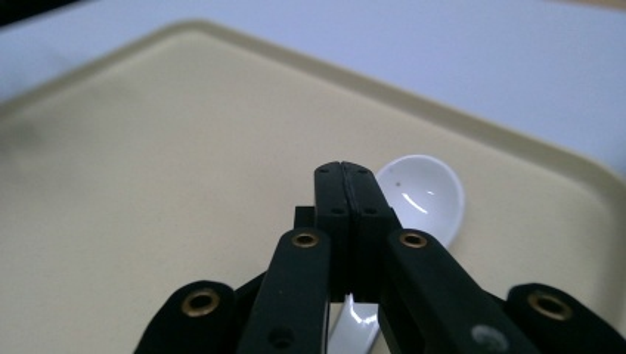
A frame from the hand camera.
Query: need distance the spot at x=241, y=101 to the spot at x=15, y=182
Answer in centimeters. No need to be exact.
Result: about 15cm
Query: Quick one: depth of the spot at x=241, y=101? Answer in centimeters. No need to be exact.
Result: about 24cm
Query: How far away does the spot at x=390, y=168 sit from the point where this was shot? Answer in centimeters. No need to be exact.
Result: about 17cm
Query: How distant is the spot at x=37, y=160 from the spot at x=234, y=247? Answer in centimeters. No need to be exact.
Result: about 16cm
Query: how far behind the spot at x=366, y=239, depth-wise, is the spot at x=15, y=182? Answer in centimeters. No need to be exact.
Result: about 12cm
